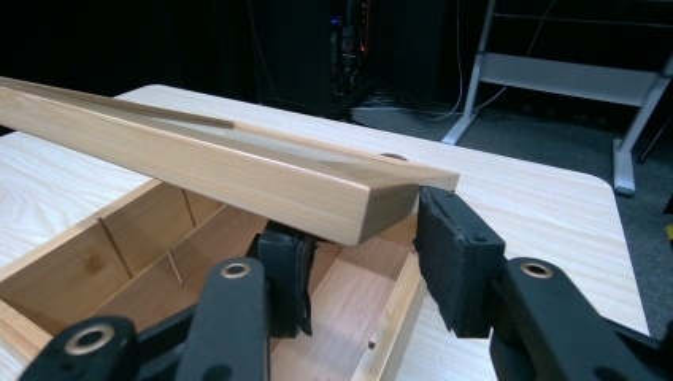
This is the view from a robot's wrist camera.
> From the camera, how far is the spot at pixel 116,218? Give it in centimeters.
~25.2 centimeters
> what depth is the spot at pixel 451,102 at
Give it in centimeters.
~209.7 centimeters
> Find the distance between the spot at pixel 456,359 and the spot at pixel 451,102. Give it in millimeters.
~2067 millimeters
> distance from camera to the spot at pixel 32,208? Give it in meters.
~0.371 meters
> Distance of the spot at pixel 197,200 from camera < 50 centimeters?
Yep
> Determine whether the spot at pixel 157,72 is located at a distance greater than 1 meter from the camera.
Yep
